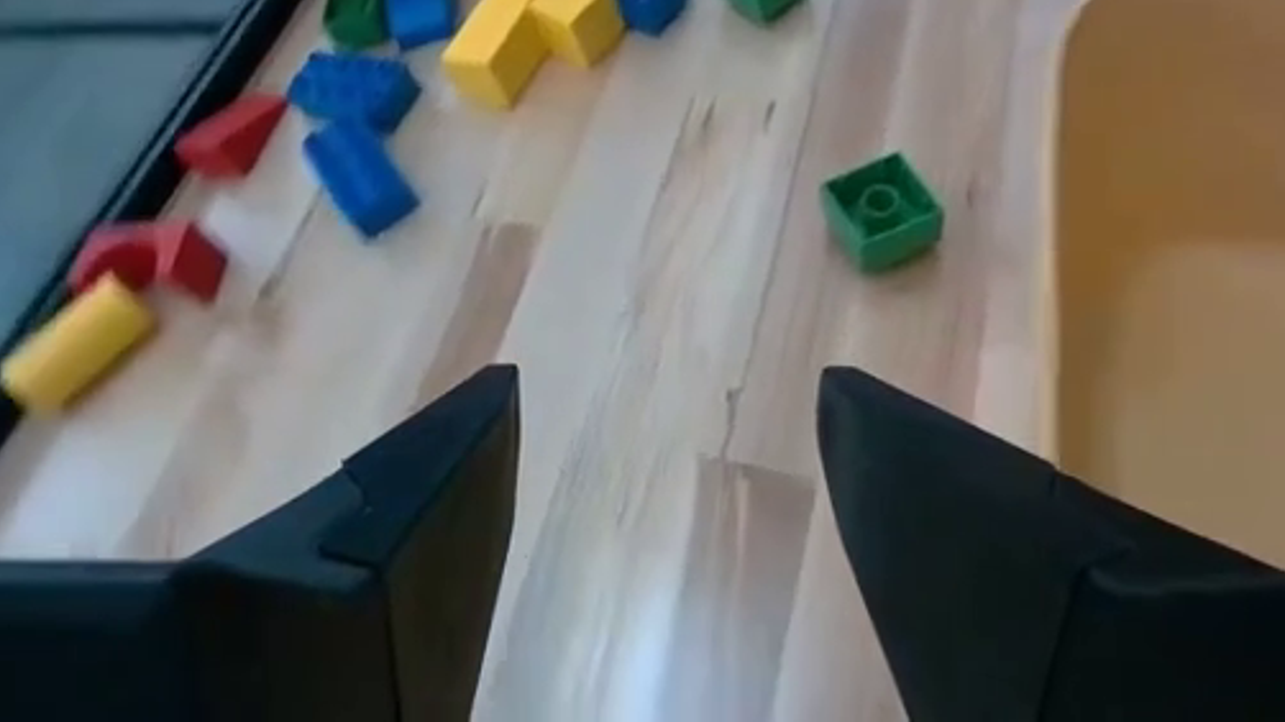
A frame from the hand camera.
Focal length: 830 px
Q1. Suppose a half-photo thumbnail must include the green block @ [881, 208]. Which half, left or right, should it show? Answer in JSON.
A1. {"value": "right"}

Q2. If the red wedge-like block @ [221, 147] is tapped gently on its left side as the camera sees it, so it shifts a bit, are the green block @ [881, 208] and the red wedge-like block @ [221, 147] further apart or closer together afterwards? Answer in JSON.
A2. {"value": "closer together"}

